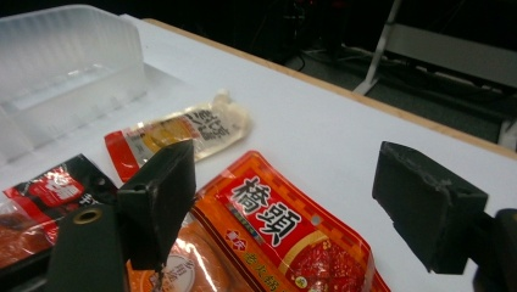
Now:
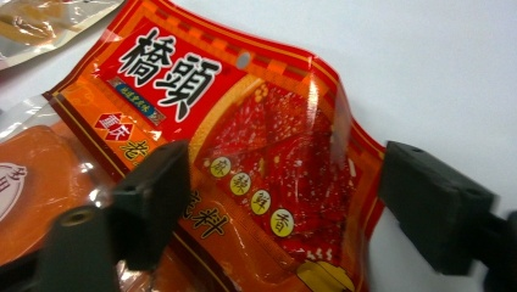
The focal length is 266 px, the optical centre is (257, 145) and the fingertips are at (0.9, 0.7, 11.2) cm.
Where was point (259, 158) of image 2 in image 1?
[325, 283]
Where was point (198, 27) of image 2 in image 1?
[286, 186]
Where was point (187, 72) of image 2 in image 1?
[278, 214]
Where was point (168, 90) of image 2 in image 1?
[266, 223]
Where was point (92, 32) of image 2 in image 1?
[206, 160]
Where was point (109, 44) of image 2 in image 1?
[225, 178]
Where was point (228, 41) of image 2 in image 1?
[306, 204]
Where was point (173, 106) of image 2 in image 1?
[270, 235]
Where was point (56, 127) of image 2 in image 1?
[200, 232]
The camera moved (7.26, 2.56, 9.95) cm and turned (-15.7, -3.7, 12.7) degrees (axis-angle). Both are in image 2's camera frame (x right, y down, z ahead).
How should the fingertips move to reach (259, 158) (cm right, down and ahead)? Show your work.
Same point in image 1: (325, 283)
Lens distortion: small
Corrected for the turn = (325, 283) rotated by (15.7, 3.7, -12.7) degrees = (356, 184)
Disparity in x = 356 − 259 = 97 px
Pixels from centre = 356 − 257 = 99 px
Depth = (focal length × move right − pixels from centre × move ahead) ÷ disparity = (266 × 7.26 − 99 × 9.95) ÷ 97 = (1931.16 − 985.05) ÷ 97 = 946.11 ÷ 97 = 9.8 cm
Right of the camera = (x − centre x) × depth ÷ focal length = (259 − 257) × 9.8 ÷ 266 = 0.1 cm
Down from the camera = (y − centre y) × depth ÷ focal length = (158 − 145) × 9.8 ÷ 266 = 0.5 cm
From the fingertips = (right, down, depth) − fingertips = (0.1, 0.5, 9.8) − (0.9, 0.7, 11.2) = (-0.8, -0.2, -1.4) cm
If I closed now, would that point be between the fingertips? yes
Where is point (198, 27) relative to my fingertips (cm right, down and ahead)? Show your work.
Same point in image 1: (286, 186)
Lens distortion: small
Corrected for the turn = (286, 186) rotated by (15.7, 3.7, -12.7) degrees = (304, 104)
Disparity in x = 304 − 198 = 106 px
Pixels from centre = 304 − 257 = 47 px
Depth = (focal length × move right − pixels from centre × move ahead) ÷ disparity = (266 × 7.26 − 47 × 9.95) ÷ 106 = (1931.16 − 467.65) ÷ 106 = 1463.51 ÷ 106 = 13.8 cm
Right of the camera = (x − centre x) × depth ÷ focal length = (198 − 257) × 13.8 ÷ 266 = -3.1 cm
Down from the camera = (y − centre y) × depth ÷ focal length = (27 − 145) × 13.8 ÷ 266 = -6.1 cm
From the fingertips = (right, down, depth) − fingertips = (-3.1, -6.1, 13.8) − (0.9, 0.7, 11.2) = (-4.0, -6.8, 2.6) cm
If I closed now, would that point be between the fingertips? no
